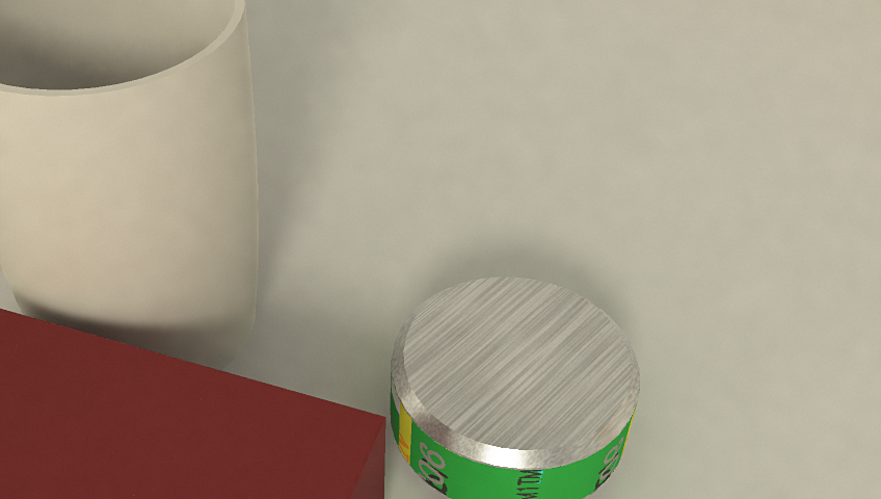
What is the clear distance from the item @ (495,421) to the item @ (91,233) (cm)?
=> 5.8 centimeters
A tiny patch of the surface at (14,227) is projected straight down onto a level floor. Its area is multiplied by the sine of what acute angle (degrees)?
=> 1 deg
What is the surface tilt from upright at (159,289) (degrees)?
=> 3 deg
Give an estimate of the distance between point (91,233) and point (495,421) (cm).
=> 13.8 centimeters
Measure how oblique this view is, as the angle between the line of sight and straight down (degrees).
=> 47 deg
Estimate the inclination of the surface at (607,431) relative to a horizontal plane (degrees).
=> 45 deg
